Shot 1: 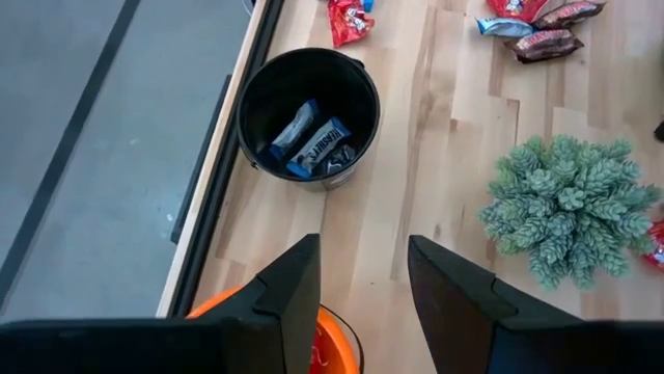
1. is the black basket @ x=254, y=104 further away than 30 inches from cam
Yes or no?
no
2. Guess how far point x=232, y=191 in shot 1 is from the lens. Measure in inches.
17.5
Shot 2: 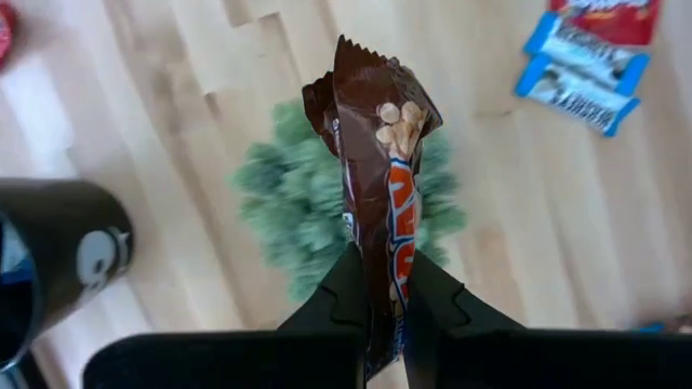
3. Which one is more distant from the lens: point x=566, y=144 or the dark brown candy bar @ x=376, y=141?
point x=566, y=144
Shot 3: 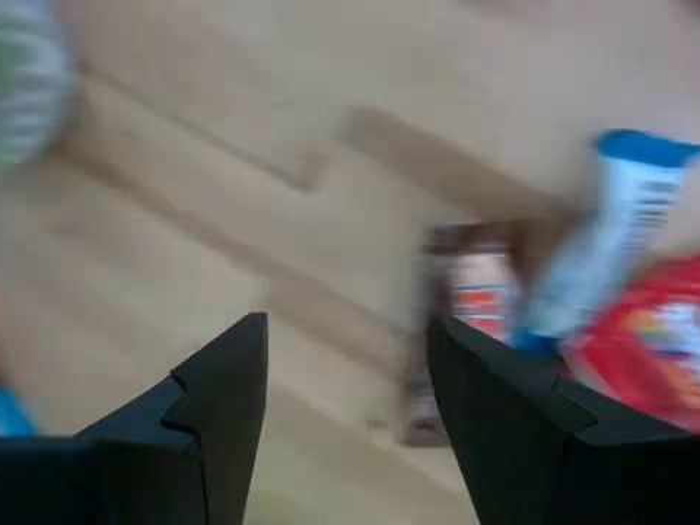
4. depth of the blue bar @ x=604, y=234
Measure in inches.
6.4
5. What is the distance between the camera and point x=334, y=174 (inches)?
7.7
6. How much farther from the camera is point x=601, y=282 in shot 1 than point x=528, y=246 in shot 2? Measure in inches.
3.0
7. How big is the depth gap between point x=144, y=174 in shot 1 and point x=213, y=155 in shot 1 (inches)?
36.3
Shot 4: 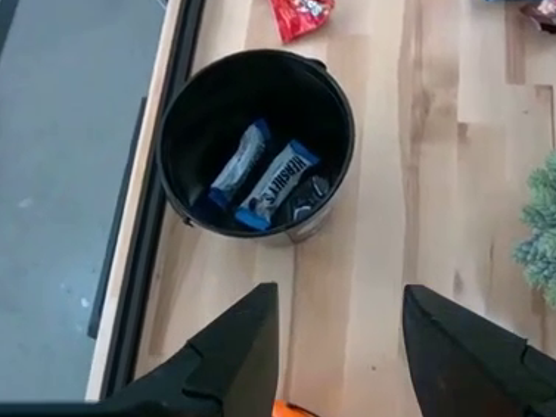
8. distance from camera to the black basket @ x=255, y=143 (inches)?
17.5
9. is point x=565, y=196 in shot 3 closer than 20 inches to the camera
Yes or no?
yes
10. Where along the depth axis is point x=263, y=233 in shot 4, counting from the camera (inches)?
12.9
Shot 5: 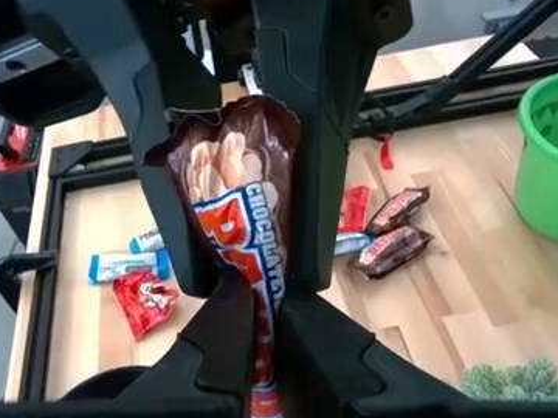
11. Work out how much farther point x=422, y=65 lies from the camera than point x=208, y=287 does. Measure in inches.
27.6
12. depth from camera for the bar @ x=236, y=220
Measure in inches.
3.8
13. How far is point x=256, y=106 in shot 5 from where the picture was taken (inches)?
4.0
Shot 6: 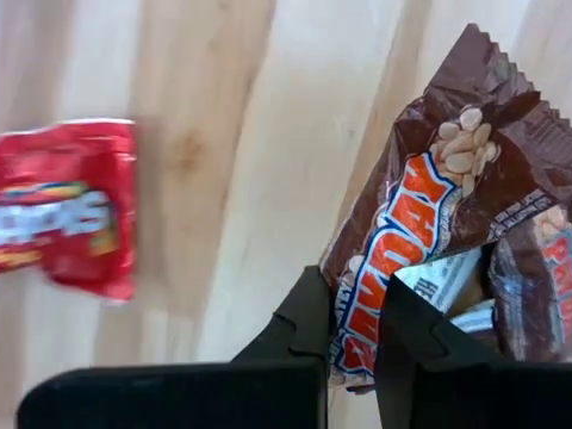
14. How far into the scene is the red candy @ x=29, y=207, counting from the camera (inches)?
5.2
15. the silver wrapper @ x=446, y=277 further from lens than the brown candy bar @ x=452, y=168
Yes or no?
yes
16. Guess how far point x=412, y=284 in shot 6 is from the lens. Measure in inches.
5.9
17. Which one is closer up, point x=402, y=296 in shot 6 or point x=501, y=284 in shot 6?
point x=402, y=296 in shot 6
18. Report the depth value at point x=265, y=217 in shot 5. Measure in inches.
3.8
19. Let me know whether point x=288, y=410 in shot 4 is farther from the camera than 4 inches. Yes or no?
yes
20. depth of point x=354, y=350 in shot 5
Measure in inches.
2.9
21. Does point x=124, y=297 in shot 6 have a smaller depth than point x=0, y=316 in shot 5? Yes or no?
yes
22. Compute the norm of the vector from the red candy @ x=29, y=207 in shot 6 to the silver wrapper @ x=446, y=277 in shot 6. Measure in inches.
6.1
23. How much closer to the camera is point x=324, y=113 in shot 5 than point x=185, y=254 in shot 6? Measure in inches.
2.2
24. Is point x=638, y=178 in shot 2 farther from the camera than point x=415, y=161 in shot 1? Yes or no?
no
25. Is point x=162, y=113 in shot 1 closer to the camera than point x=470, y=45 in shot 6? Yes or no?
no
